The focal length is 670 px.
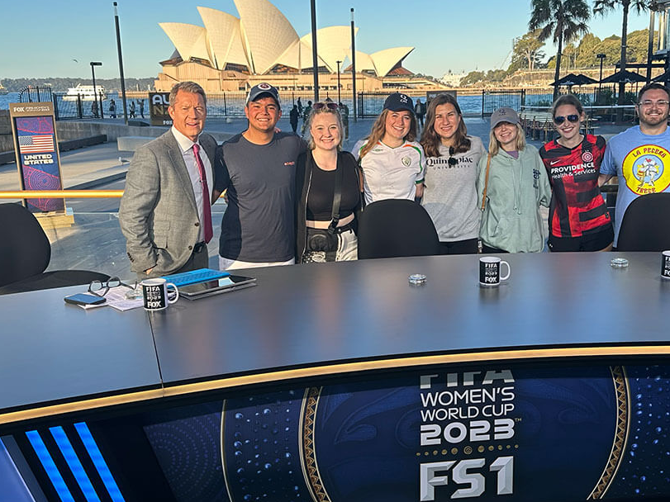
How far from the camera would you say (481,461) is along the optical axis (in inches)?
88.6

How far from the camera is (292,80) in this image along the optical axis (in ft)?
223

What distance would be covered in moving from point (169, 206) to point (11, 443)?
1598 mm

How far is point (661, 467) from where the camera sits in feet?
7.57

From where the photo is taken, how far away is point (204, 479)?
2.15 metres

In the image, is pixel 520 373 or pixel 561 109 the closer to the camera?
pixel 520 373

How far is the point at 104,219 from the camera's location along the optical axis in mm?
5449

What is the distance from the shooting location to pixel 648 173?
139 inches

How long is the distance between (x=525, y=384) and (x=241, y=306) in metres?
0.99

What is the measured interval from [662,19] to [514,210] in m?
39.6

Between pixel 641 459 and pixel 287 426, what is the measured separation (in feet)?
4.13

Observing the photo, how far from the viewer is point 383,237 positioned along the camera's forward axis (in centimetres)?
340

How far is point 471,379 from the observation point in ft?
7.04

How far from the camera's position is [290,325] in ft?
6.79

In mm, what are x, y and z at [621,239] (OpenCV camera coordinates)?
(1469, -62, 3332)

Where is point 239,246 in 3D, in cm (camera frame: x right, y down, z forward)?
(-48, -2, 346)

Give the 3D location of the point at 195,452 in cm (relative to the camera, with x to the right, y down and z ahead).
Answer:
(-43, 63, 211)

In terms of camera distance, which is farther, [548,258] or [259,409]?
[548,258]

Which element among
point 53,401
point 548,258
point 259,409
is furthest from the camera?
point 548,258

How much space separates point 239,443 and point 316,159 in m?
1.71

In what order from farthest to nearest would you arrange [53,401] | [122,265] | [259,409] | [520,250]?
[122,265] → [520,250] → [259,409] → [53,401]

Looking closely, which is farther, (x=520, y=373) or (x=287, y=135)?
(x=287, y=135)

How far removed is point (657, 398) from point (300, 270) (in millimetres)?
1441
